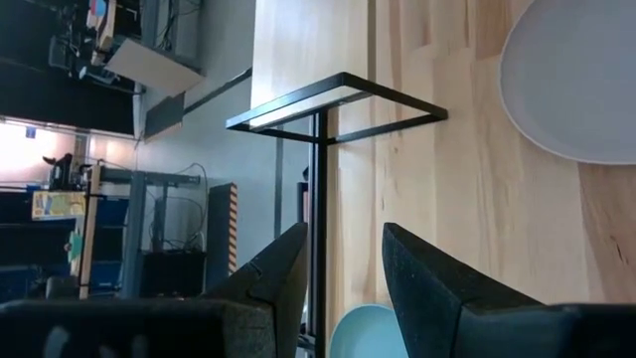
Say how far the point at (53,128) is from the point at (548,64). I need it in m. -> 5.28 m
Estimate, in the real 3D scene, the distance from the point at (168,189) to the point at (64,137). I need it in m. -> 2.25 m
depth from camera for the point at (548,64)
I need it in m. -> 0.31 m
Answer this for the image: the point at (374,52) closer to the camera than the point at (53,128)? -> yep
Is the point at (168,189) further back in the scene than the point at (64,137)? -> nope
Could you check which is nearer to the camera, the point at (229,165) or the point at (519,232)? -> the point at (519,232)
